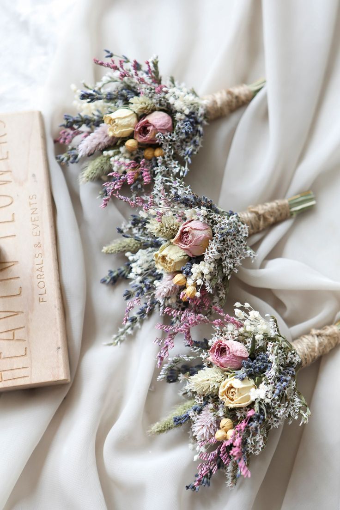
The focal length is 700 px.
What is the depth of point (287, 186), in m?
0.547
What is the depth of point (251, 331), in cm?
45.7
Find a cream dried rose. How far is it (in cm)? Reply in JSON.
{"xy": [236, 392], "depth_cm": 43.9}
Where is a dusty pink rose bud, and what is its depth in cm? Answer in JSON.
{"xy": [193, 237], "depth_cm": 45.7}
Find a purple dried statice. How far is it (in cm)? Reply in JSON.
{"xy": [96, 142], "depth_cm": 50.4}
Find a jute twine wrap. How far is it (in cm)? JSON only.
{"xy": [265, 215], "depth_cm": 52.2}
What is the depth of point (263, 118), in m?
0.548
